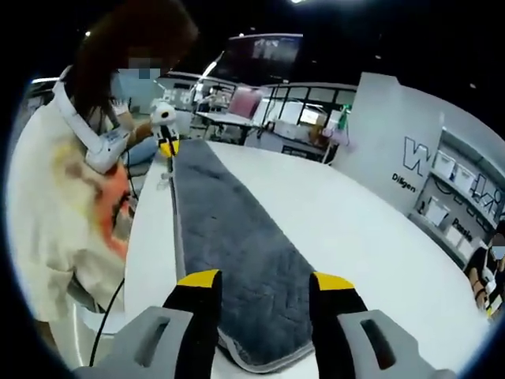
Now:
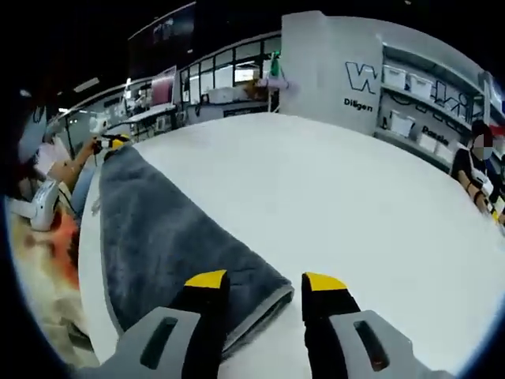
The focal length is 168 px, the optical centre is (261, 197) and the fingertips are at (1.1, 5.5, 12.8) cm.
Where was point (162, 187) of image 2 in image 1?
[248, 202]
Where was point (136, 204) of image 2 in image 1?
[221, 205]
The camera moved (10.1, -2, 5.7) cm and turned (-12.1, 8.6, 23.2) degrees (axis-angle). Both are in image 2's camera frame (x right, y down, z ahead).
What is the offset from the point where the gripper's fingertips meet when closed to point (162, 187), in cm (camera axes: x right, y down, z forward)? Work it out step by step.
In image 1: (248, 202)
Lens distortion: too large to triangulate
Estimated depth ≈ 27.4 cm
Right of the camera ≈ -18.7 cm
Down from the camera ≈ -1.9 cm
From the fingertips = (right, down, depth) − fingertips = (-18.7, -1.9, 27.4) − (1.1, 5.5, 12.8) = (-19.8, -7.4, 14.6) cm
Between the fingers? no
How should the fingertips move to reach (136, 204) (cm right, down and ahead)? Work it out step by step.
In image 1: (221, 205)
Lens distortion: too large to triangulate
Estimated depth ≈ 23.4 cm
Right of the camera ≈ -22.0 cm
Down from the camera ≈ 1.2 cm
From the fingertips = (right, down, depth) − fingertips = (-22.0, 1.2, 23.4) − (1.1, 5.5, 12.8) = (-23.1, -4.3, 10.6) cm
Between the fingers? no
